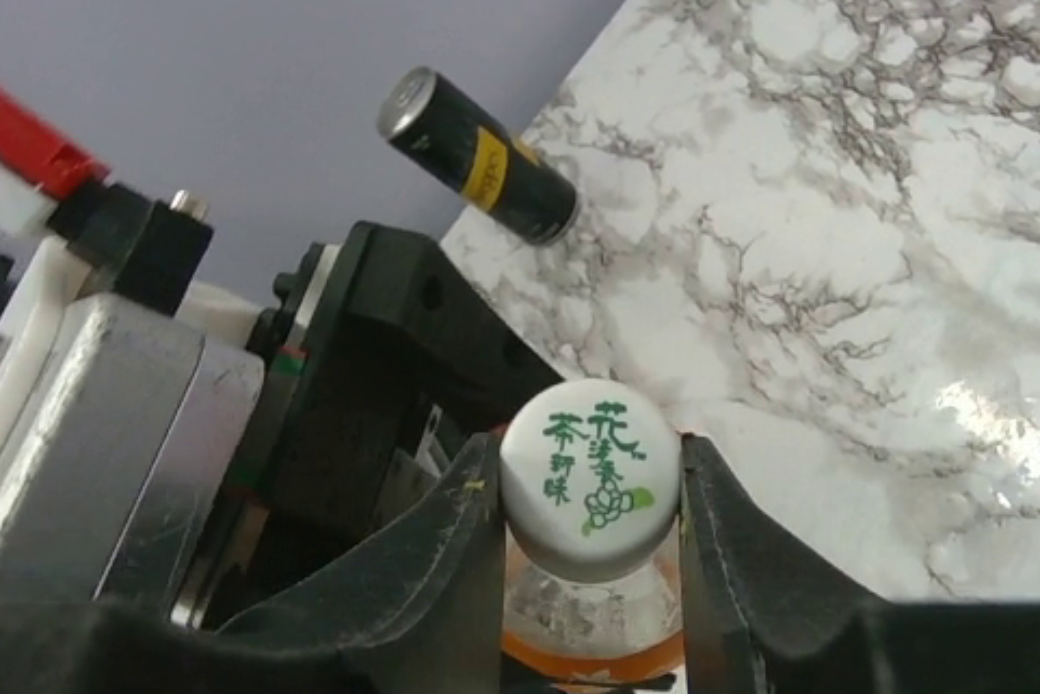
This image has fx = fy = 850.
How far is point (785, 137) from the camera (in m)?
0.523
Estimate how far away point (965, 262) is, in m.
0.410
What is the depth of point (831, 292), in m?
0.453
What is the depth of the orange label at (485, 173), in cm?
57.8
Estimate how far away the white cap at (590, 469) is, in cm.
13.4
